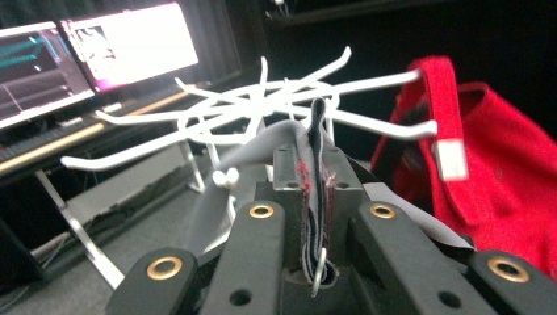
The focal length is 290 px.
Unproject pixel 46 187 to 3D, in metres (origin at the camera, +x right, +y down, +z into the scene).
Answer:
(-1.107, 0.139, 1.349)

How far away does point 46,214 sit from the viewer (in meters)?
1.781

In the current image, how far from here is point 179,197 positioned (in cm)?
207.2

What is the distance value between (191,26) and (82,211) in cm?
124.9

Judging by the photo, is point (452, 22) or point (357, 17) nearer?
point (452, 22)

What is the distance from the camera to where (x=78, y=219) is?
151.9cm

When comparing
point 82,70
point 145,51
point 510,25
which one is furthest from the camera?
point 145,51

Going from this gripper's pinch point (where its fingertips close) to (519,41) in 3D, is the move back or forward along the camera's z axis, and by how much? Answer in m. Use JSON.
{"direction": "forward", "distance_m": 0.857}

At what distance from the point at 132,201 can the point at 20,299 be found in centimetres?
80.7

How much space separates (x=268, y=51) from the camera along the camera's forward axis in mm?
1511

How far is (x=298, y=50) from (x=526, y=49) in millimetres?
979

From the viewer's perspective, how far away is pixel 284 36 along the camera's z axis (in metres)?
1.556

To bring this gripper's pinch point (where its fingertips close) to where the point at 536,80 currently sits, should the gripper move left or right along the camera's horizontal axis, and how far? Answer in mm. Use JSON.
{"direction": "right", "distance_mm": 886}

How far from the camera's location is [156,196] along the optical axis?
7.038 ft

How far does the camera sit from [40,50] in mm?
1274

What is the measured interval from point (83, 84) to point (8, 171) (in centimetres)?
72.0

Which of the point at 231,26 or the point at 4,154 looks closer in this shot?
the point at 4,154

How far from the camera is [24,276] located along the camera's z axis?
1377 mm

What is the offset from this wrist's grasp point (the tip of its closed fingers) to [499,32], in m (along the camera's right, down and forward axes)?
(0.765, -0.449, 0.878)

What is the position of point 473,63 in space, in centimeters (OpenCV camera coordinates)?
(74.6, -36.2, 108.4)

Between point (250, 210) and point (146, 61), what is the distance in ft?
5.807

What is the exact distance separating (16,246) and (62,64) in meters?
0.852

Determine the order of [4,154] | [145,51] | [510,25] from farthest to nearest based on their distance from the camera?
[145,51]
[4,154]
[510,25]

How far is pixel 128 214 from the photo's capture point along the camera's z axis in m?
1.987

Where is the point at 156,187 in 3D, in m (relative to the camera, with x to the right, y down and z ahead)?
(-0.959, 0.229, 2.243)

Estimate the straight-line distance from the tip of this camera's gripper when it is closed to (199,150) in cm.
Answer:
261.4
